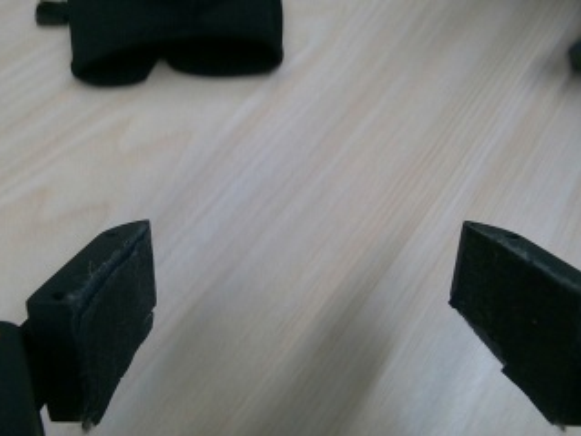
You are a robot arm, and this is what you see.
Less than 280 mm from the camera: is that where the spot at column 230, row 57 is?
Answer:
Yes.
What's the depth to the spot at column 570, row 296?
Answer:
Approx. 65 mm.
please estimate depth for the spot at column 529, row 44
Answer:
Approx. 194 mm.
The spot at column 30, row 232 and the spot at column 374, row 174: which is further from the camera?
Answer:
The spot at column 374, row 174.
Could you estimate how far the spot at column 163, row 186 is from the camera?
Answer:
Approx. 139 mm.
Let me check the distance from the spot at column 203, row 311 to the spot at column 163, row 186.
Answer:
Approx. 47 mm.
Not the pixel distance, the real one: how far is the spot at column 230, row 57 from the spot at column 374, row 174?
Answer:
Approx. 79 mm.
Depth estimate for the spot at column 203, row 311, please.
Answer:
Approx. 121 mm.
